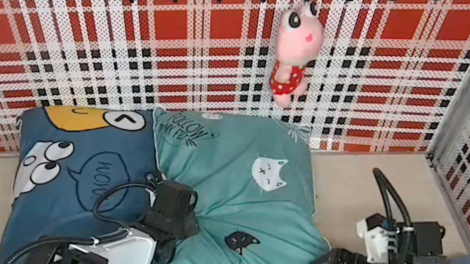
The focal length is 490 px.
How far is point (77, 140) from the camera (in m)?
1.06
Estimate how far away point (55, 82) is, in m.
1.12
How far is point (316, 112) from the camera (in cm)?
121.1
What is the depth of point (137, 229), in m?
0.79
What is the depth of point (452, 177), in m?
1.22
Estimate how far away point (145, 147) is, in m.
1.14
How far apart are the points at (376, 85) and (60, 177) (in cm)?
74.1
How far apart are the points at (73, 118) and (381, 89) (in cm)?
72.0
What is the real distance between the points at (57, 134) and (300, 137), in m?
0.57
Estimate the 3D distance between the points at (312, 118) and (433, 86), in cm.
27.7
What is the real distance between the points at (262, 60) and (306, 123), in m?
0.23
